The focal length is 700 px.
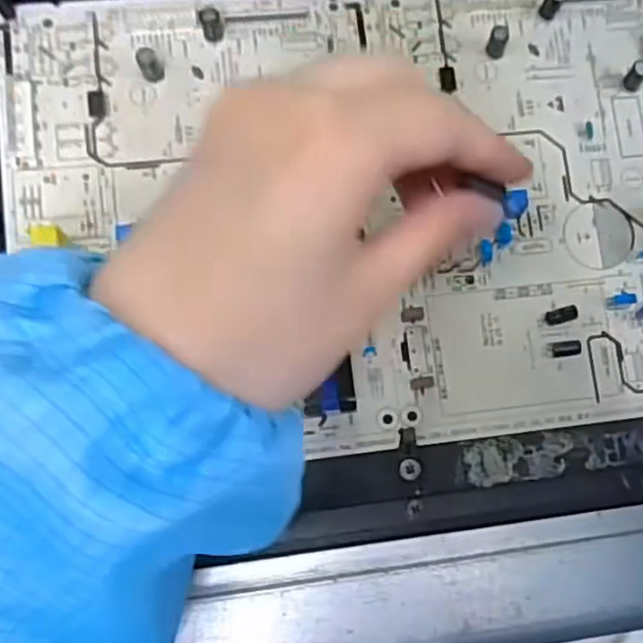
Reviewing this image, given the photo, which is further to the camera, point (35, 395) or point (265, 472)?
point (265, 472)

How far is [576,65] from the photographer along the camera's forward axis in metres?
0.310

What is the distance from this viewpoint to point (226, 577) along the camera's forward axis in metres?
0.259

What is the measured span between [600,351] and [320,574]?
14.4 cm

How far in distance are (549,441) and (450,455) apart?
0.135 ft

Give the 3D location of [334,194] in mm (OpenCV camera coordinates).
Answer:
(3, -28, 160)

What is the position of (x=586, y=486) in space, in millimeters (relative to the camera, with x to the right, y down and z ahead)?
(105, 65, 264)

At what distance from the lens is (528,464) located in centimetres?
27.0

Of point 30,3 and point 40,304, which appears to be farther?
point 30,3

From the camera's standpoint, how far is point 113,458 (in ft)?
0.470

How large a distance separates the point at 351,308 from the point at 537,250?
142mm

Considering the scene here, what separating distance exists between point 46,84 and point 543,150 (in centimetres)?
20.4

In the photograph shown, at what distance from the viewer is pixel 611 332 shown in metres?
0.282

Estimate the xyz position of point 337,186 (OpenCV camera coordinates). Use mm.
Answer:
(4, -29, 160)

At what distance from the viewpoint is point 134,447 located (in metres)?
0.147

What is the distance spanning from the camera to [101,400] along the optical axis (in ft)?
0.467

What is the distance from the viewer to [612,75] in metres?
0.308

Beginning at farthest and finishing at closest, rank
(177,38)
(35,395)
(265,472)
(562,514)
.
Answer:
1. (177,38)
2. (562,514)
3. (265,472)
4. (35,395)

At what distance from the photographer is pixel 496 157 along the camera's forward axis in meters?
0.200

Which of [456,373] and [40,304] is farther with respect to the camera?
[456,373]

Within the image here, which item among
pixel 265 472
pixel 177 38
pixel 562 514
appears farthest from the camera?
pixel 177 38

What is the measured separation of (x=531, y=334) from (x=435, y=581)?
106 mm

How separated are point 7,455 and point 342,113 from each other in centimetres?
9.9
